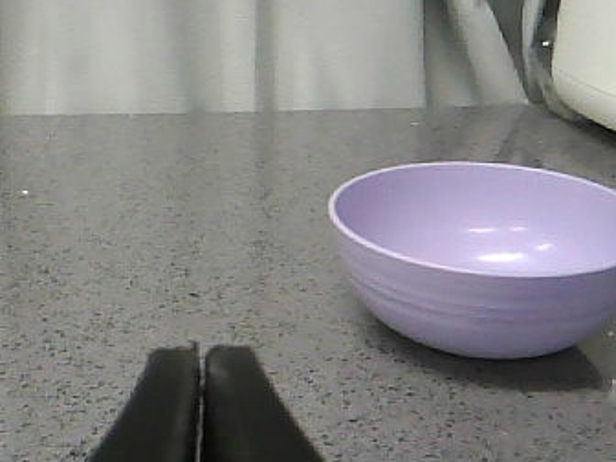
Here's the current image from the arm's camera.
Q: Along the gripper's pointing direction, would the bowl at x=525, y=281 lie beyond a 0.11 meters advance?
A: Yep
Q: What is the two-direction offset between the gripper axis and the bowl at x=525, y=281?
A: Move the gripper 12.0 centimeters right and 8.1 centimeters down.
